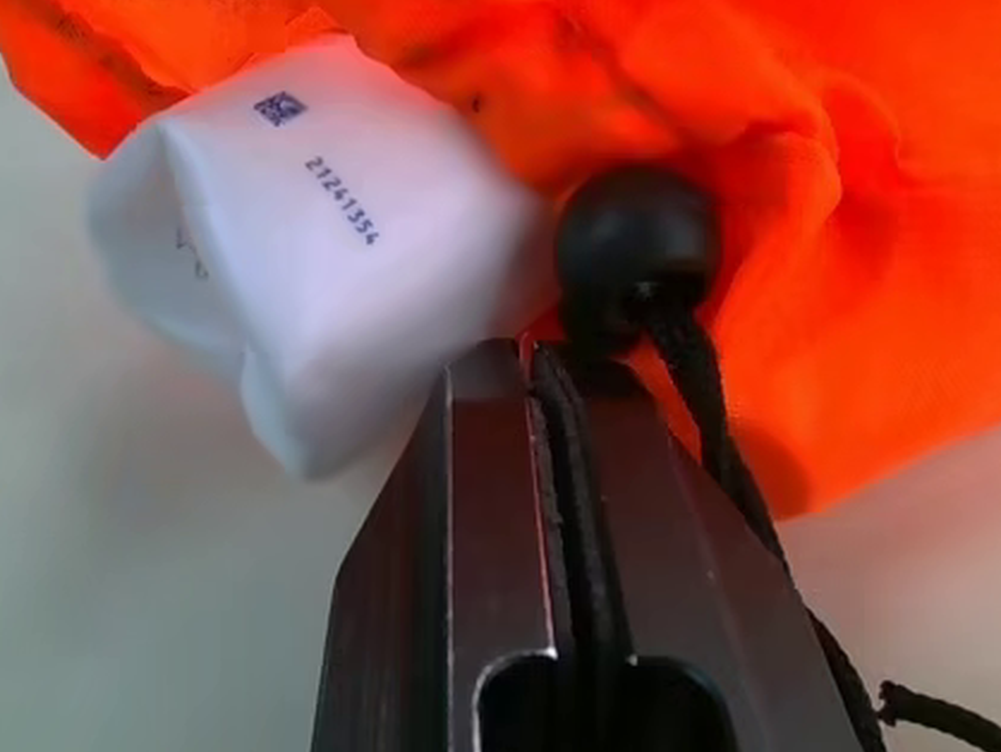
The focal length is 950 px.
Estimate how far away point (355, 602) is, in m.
0.064
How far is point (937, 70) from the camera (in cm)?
8.6
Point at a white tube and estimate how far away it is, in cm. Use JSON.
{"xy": [305, 238], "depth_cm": 8.4}
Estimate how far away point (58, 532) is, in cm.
12.5
